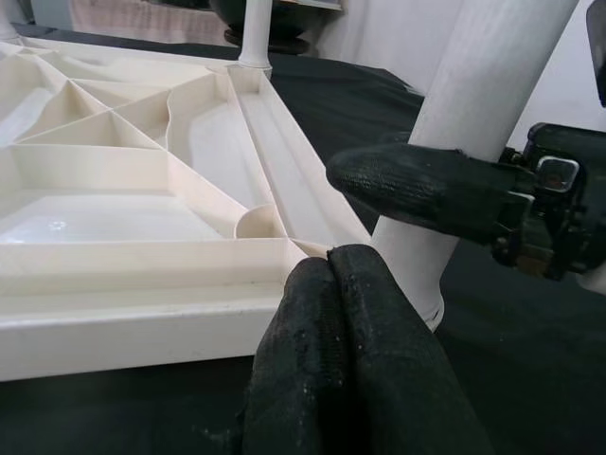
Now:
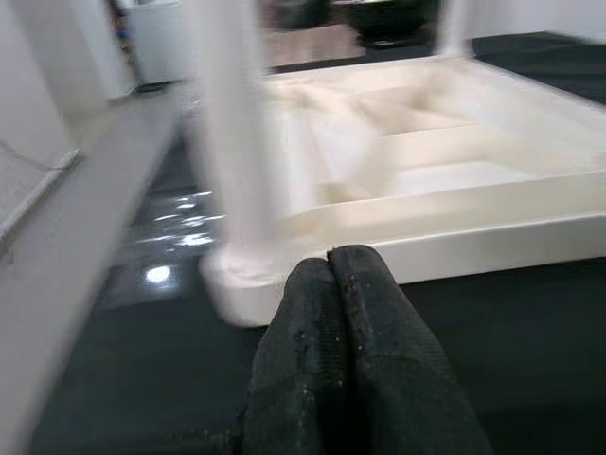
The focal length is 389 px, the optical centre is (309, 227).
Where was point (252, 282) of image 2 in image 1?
out of view
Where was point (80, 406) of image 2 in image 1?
out of view
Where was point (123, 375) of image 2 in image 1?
out of view
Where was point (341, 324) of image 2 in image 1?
on the gripper
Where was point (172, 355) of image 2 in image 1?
out of view
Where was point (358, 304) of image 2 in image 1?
on the gripper
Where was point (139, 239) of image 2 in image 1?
out of view
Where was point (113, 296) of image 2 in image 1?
out of view
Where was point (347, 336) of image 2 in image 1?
on the gripper
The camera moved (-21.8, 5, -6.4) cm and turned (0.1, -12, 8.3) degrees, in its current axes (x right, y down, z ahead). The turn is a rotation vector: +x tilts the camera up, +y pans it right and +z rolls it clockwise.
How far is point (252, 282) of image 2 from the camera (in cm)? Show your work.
Match in image 1: out of view, so can't triangulate
Depth: about 19.8 cm
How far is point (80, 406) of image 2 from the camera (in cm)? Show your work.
Match in image 1: out of view, so can't triangulate
Depth: about 19.1 cm
